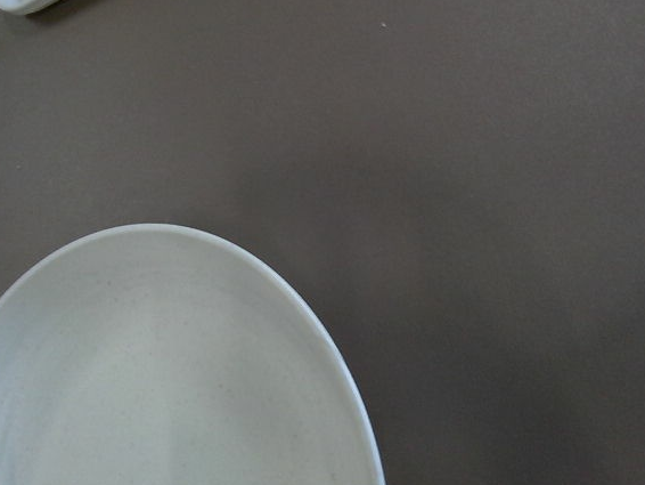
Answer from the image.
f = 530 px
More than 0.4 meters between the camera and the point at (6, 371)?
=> No.
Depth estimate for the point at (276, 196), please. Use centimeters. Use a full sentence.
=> Measured from the camera, the point at (276, 196) is 23.1 centimeters away.
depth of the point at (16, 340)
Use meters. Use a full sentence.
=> In camera coordinates, the point at (16, 340) has a depth of 0.233 meters.
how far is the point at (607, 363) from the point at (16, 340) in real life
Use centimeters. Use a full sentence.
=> A straight line from the point at (16, 340) to the point at (607, 363) would be 23.4 centimeters long.
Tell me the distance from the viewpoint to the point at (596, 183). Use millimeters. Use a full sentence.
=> Looking through the camera, the point at (596, 183) is about 178 millimeters away.
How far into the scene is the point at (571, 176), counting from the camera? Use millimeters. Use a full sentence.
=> The range from the camera to the point at (571, 176) is 182 millimeters.
